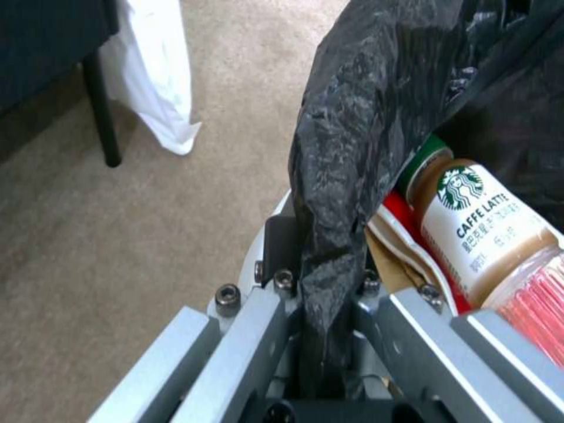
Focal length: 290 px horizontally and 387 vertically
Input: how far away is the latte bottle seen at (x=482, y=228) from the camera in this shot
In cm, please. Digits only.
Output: 15.2
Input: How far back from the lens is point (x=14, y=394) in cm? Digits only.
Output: 34.5
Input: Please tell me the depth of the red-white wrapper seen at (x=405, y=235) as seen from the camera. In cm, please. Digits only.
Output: 17.8
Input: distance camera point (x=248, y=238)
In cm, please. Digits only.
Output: 52.2
